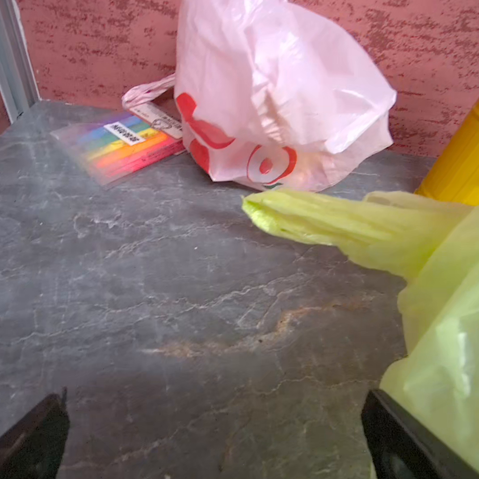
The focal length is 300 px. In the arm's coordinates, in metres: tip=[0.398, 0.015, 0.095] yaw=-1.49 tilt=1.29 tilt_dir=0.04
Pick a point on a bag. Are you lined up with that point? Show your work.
Bag: pixel (285, 95)
Going straight down, the gripper lands at: (194, 471)
Error right in the picture ≈ 0.028 m
Error up in the picture ≈ 0.112 m
Picture right, in the arm's axes = (cos(yaw), sin(yaw)) = (cos(-1.49), sin(-1.49)) = (0.081, -0.997)
Picture up, in the arm's axes = (-sin(yaw), cos(yaw)) = (0.997, 0.081)
Move = error right · picture right + error up · picture up = 0.028 · (0.081, -0.997) + 0.112 · (0.997, 0.081) = (0.114, -0.019) m
New position = tip + move = (0.398, 0.015) + (0.114, -0.019) = (0.512, -0.004) m
Distance to move = √(0.114² + (-0.019)²) = 0.116 m
Lined up (within 0.02 m)? 0.116 ≥ 0.02, so no
